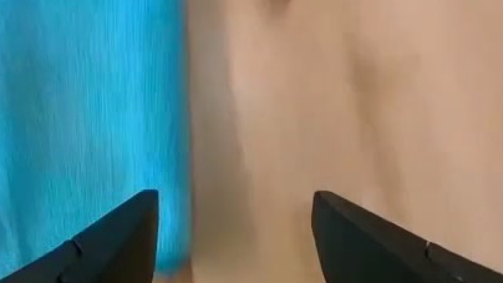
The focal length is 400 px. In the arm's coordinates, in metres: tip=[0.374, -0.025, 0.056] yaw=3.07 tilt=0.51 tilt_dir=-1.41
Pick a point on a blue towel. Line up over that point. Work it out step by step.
Blue towel: pixel (85, 142)
Going straight down, the gripper lands at: (250, 207)
Error right in the picture ≈ -0.076 m
Error up in the picture ≈ 0.030 m
Picture right, in the arm's axes = (cos(yaw), sin(yaw)) = (cos(3.07), sin(3.07)) = (-0.997, 0.072)
Picture up, in the arm's axes = (-sin(yaw), cos(yaw)) = (-0.072, -0.997)
Move = error right × picture right + error up × picture up = -0.076 × (-0.997, 0.072) + 0.030 × (-0.072, -0.997) = (0.074, -0.035) m
Goal = tip + move = (0.374, -0.025) + (0.074, -0.035) = (0.448, -0.060) m
Distance to move = √(0.074² + (-0.035)²) = 0.082 m
Lined up already (within 0.02 m)? 0.082 ≥ 0.02, so no
